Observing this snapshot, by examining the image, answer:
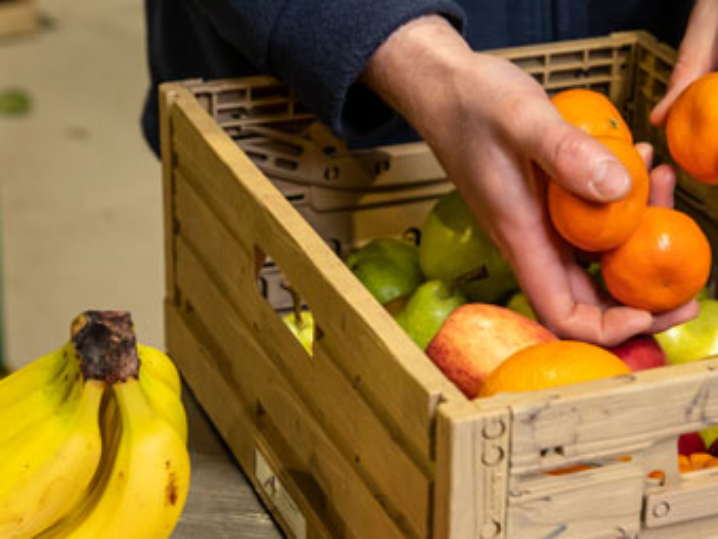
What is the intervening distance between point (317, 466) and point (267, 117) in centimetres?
41

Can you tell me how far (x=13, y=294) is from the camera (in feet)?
13.5

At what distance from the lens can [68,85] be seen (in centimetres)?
522

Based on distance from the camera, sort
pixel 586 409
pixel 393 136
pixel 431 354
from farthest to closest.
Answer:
pixel 393 136 > pixel 431 354 > pixel 586 409

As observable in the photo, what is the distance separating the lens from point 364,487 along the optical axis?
1118 millimetres

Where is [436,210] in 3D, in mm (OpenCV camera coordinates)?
(68, -52, 1425)

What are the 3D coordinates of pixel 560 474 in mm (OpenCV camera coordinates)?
(123, 125, 994)

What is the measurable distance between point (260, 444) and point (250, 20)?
372mm

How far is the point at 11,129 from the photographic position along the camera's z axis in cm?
494

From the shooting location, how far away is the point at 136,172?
4.74 meters

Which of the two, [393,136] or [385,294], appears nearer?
[385,294]

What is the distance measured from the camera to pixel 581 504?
996 mm

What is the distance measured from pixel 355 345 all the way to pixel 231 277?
0.29 meters

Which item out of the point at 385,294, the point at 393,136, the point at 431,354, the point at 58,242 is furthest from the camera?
the point at 58,242

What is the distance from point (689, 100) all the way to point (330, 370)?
41 centimetres

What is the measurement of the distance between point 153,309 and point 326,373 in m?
2.95

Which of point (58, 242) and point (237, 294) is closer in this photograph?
point (237, 294)

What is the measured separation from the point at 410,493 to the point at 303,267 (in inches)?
7.8

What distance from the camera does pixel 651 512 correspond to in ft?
3.35

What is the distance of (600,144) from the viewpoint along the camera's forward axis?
116 centimetres

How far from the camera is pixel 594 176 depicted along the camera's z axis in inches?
44.6

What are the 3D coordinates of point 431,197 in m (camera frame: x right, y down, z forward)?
(0.07, -0.07, 1.56)

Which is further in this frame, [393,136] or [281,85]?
[393,136]
